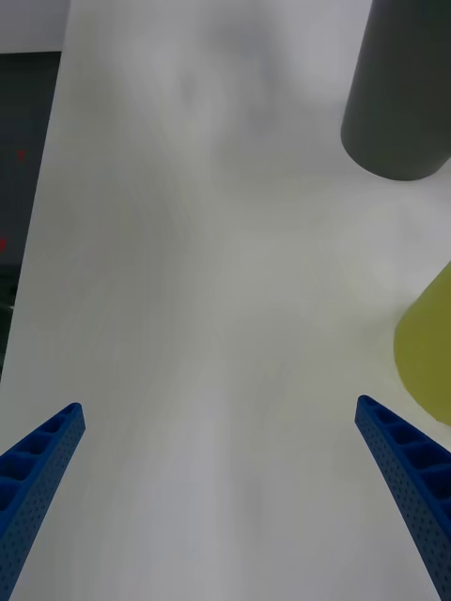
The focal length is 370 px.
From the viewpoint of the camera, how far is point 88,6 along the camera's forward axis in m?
0.662

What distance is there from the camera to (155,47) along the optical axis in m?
0.623

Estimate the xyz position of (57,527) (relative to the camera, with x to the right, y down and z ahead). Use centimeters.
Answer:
(-14.8, 20.2, 32.9)

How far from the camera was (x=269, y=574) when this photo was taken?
1.061 feet

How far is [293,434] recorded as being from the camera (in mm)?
372

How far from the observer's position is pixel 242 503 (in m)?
0.345

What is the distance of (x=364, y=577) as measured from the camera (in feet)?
1.067

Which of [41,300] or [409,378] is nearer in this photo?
[409,378]

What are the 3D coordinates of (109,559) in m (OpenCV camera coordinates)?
(-0.099, 0.226, 0.322)

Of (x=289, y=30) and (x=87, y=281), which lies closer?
(x=87, y=281)

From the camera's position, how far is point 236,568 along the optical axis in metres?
0.324

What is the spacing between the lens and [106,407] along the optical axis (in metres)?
0.375

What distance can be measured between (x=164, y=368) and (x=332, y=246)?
255 millimetres

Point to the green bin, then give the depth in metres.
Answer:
[431, 349], 0.335 metres

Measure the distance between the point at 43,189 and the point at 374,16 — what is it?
44.4cm

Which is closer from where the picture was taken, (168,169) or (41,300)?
(41,300)

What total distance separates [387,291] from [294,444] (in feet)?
0.696

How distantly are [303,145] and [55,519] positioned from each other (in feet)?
1.801
